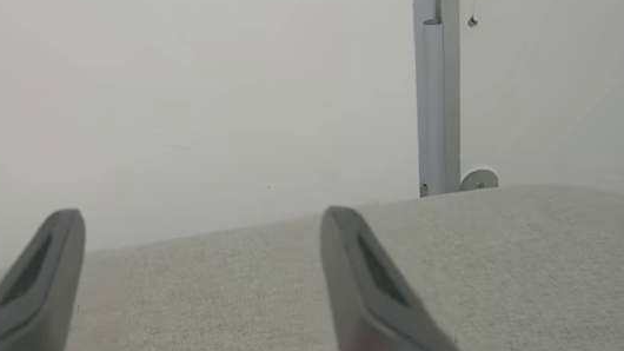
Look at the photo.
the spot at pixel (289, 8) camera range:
56.9 cm.
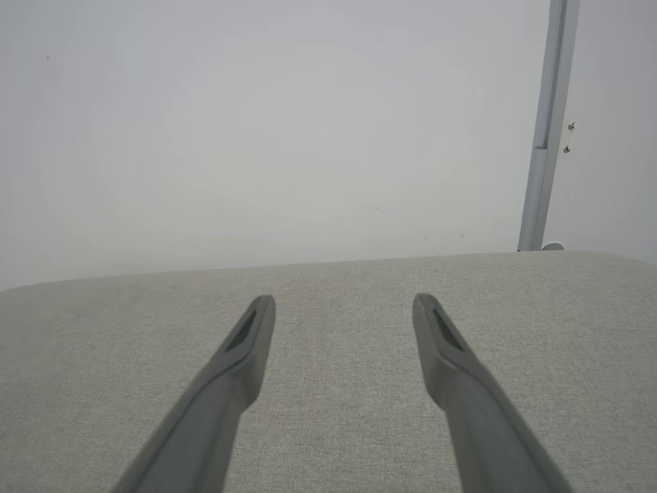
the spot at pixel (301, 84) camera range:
52.9 cm.
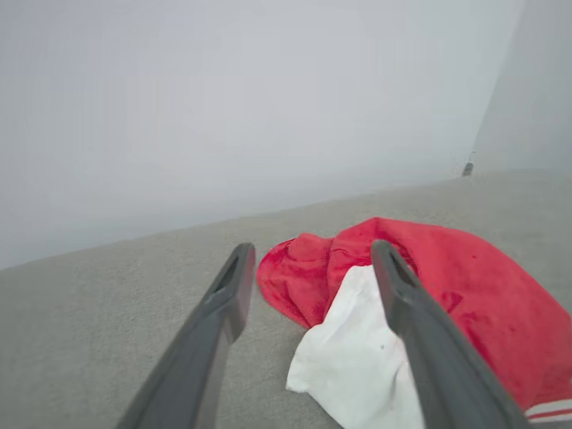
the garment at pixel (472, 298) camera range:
21.8 cm.
